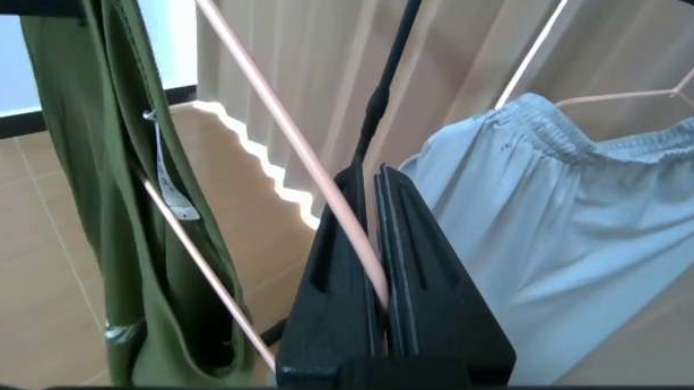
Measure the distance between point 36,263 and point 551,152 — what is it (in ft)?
4.422

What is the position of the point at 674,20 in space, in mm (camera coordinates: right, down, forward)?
(478, -255, 530)

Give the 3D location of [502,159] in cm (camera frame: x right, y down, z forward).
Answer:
(16.5, -3.7, 38.7)

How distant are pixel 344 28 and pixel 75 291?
1050mm

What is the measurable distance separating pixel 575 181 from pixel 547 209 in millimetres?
46

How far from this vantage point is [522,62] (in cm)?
68.7

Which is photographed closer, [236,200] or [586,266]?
[586,266]

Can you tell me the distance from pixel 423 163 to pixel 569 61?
0.424 metres

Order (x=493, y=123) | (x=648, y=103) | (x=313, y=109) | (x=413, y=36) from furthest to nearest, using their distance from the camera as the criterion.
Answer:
(x=313, y=109), (x=413, y=36), (x=648, y=103), (x=493, y=123)

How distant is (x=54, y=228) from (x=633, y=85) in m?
1.538

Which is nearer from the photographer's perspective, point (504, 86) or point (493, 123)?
point (493, 123)

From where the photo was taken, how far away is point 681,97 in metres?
0.568

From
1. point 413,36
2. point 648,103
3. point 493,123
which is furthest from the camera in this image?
point 413,36

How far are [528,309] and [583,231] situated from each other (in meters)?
0.177

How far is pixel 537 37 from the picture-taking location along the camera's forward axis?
0.651 meters

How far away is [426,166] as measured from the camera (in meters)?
0.416

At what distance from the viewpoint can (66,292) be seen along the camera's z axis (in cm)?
103.2

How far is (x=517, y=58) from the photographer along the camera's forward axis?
68.9 cm

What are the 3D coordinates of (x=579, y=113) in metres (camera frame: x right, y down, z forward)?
(0.426, -0.149, 0.666)

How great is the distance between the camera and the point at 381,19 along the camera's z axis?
83.9 cm

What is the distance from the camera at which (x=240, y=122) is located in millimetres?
1466

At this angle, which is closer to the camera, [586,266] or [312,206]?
[586,266]

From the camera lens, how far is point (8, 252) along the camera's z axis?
1069mm
